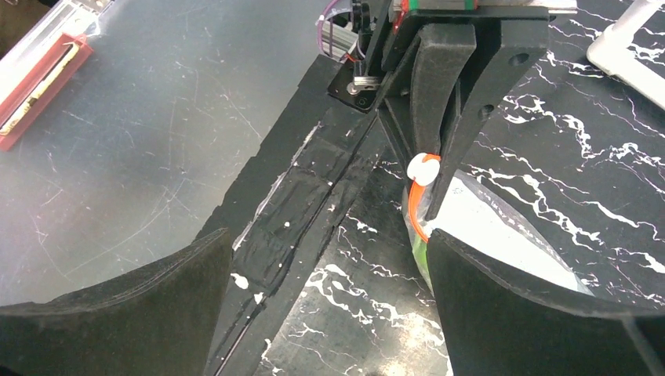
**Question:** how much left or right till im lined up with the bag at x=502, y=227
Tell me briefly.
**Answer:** Best guess: 113 mm to the right.

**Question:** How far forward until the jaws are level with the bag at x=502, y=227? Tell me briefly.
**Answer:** Still 42 mm.

